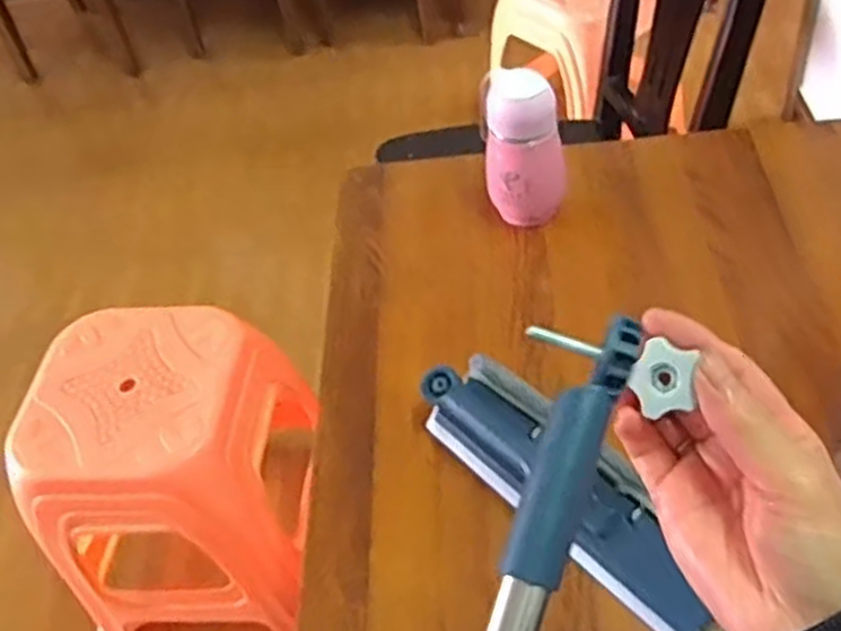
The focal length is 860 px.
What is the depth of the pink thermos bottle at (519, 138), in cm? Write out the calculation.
Opposite edges: (521, 67), (528, 228)
Actual size: about 15.6 cm
Apparent size = sqrt((528 - 521)^2 + (228 - 67)^2) = 161 px
Depth = focal length * actual size / apparent size = 860 * 15.6 / 161 = 83.3 cm
